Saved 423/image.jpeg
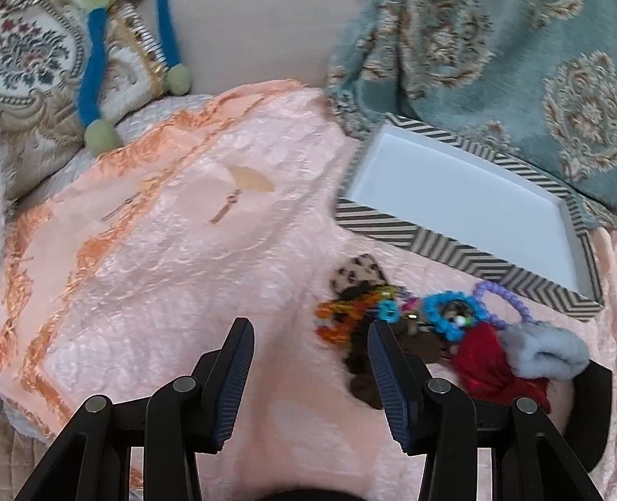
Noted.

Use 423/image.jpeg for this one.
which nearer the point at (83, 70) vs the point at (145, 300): The point at (145, 300).
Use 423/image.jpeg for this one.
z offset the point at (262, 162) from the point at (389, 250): 3.6 inches.
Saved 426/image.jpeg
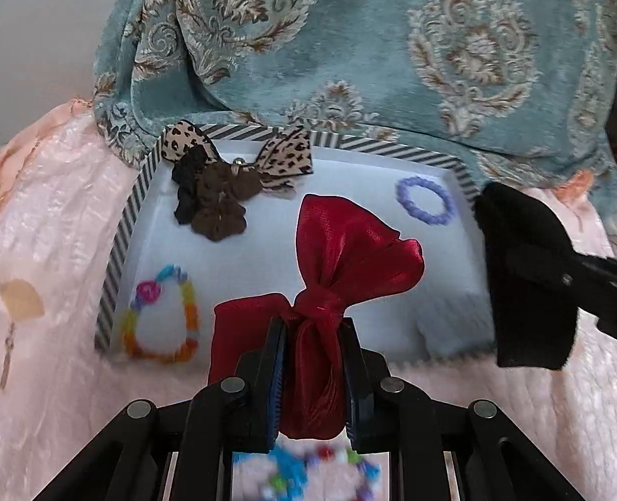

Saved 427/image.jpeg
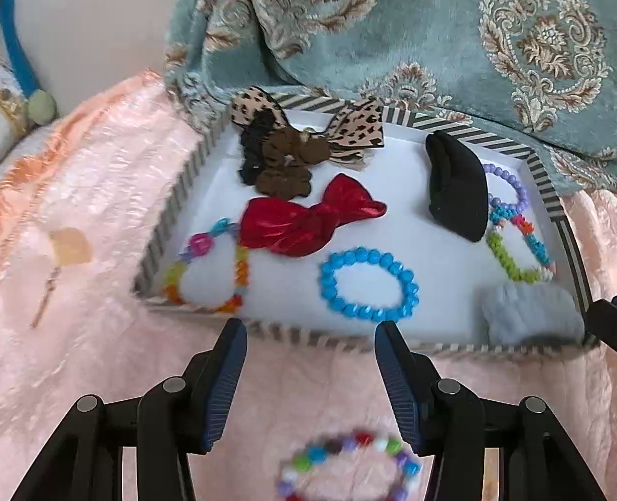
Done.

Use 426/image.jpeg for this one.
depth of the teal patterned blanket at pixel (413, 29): 10.9 inches.
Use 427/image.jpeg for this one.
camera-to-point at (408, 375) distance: 3.2 inches.
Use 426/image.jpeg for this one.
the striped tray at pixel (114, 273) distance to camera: 7.3 inches.
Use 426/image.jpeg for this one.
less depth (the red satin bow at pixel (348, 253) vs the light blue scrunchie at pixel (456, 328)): The red satin bow.
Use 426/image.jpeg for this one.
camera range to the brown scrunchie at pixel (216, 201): 9.4 inches.
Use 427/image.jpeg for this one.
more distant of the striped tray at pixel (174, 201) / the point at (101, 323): The striped tray at pixel (174, 201).
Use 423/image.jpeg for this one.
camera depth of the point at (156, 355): 7.5 inches.
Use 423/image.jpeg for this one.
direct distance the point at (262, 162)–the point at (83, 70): 16.0 inches.
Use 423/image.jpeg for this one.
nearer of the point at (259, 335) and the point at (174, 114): The point at (259, 335).
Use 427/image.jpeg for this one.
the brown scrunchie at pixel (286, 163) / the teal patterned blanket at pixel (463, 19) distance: 10.7 inches.
